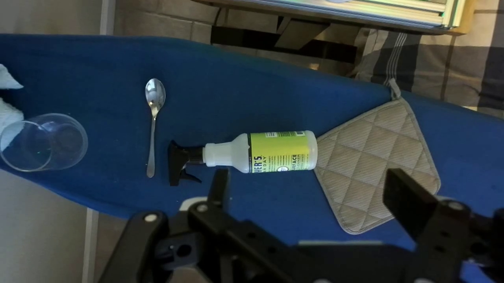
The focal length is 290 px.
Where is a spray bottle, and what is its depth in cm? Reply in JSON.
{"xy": [273, 151], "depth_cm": 46.6}
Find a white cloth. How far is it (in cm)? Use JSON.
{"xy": [11, 115], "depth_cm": 46.6}
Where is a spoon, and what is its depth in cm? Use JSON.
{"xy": [154, 89], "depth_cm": 48.1}
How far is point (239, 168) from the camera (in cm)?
47.9
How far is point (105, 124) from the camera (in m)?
0.51
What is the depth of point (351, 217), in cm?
54.4
